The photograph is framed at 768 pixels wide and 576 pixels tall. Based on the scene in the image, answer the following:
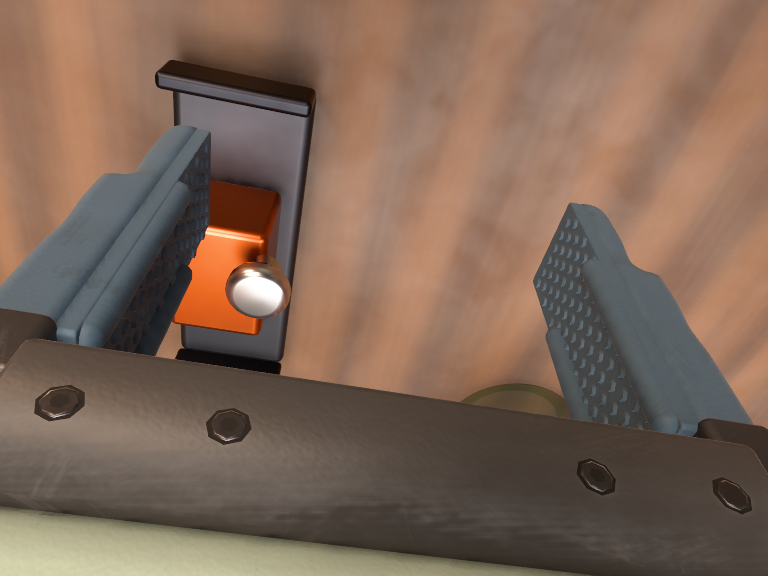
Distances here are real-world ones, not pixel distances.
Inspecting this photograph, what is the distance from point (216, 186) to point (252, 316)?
0.057 meters

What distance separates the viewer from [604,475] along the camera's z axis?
66mm

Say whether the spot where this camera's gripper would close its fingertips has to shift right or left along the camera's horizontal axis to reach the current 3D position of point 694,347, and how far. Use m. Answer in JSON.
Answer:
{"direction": "right", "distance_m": 0.060}

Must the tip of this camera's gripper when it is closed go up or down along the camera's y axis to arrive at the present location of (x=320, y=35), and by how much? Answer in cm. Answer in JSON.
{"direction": "up", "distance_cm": 6.8}

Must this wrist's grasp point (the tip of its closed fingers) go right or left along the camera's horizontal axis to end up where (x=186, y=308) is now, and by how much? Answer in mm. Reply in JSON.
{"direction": "left", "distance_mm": 77}

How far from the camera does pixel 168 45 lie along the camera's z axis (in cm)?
19.7

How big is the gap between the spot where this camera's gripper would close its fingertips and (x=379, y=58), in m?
0.077

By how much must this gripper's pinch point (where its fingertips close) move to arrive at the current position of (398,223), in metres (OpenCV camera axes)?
(0.006, -0.007, 0.089)

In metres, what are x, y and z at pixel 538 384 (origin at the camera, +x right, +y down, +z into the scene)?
(0.085, 0.053, 0.304)

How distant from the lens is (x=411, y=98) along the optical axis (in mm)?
207

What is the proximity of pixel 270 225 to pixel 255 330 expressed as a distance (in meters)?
0.045

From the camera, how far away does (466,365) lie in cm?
29.5

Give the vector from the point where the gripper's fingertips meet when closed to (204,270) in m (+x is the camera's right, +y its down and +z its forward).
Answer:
(-0.066, 0.015, 0.050)

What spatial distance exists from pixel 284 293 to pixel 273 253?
0.041 metres

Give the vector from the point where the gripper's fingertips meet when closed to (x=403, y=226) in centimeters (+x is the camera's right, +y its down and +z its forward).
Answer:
(0.8, -0.6, 9.0)

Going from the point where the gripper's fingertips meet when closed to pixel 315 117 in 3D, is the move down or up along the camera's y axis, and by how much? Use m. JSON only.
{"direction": "up", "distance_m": 0.045}

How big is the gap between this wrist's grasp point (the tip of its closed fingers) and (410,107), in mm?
75

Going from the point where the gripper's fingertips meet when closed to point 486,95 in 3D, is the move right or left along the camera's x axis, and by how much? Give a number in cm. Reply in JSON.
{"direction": "right", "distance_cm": 3.8}

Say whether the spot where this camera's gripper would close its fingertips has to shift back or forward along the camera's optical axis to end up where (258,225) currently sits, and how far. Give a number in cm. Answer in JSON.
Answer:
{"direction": "forward", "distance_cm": 4.6}

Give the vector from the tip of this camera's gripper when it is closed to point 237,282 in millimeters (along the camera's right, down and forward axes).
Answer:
(-49, 19, 31)
